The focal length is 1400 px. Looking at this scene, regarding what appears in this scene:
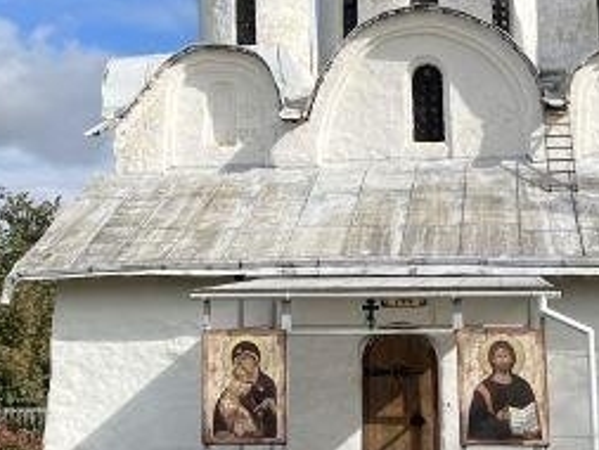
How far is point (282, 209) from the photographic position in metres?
19.4

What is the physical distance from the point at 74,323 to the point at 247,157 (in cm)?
407

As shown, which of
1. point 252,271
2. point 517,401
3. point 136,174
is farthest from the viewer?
point 136,174

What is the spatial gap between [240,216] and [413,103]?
10.9ft

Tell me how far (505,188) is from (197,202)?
14.2 ft

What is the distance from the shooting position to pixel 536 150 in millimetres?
20063

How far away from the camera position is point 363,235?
18.4m

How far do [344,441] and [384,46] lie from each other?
5.99m

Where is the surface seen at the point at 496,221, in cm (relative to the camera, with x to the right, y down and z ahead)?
(258, -6, 1847)

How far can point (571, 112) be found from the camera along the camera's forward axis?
20186 mm

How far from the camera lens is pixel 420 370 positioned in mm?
18288

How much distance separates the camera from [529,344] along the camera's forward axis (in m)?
15.1

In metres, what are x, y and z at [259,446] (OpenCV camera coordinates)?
(-0.48, 2.62, 16.93)

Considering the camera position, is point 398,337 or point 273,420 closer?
point 273,420

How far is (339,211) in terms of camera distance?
19.2 m

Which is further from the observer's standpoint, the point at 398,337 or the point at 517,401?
the point at 398,337

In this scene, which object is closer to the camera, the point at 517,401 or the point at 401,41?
the point at 517,401

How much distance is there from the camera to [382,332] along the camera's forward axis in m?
16.0

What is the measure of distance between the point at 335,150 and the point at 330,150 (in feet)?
0.23

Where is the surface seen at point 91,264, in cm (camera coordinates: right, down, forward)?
(-270, 50, 1817)

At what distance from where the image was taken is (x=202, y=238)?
18.7 meters

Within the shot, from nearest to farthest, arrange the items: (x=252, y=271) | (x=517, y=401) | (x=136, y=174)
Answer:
(x=517, y=401), (x=252, y=271), (x=136, y=174)

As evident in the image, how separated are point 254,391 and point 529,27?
1101cm
